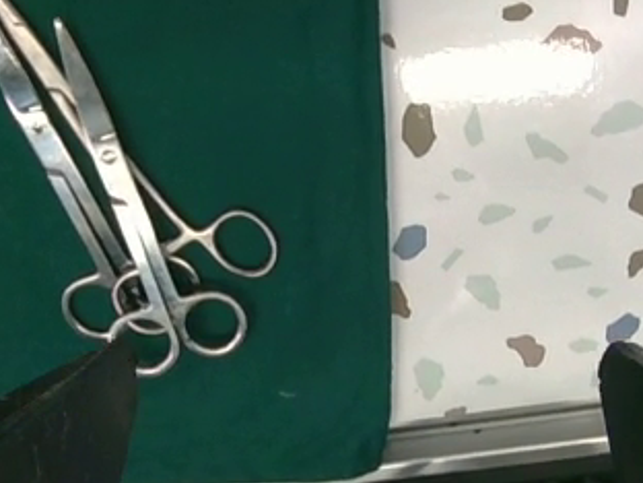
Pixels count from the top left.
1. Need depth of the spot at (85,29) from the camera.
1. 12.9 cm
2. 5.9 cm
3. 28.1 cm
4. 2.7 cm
3
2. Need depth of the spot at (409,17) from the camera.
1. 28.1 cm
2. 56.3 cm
1
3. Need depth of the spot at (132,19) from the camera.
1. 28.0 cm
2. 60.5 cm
1
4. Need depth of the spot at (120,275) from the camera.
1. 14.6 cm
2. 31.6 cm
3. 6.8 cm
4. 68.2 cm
2
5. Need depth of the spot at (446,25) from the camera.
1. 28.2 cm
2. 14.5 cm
1
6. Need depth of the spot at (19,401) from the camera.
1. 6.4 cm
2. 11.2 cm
2
